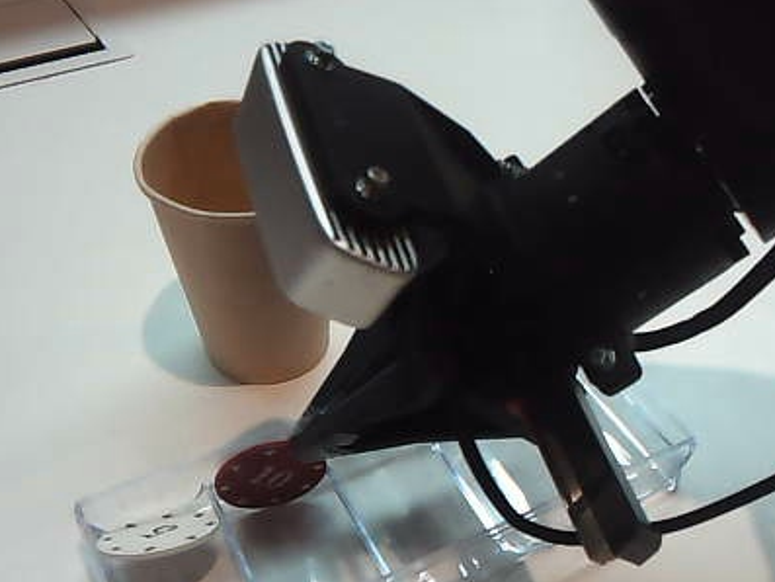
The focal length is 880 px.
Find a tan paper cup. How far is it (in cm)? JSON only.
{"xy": [223, 250], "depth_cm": 30.2}
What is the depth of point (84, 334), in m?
0.377
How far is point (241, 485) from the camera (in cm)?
29.9
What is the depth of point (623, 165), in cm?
22.9
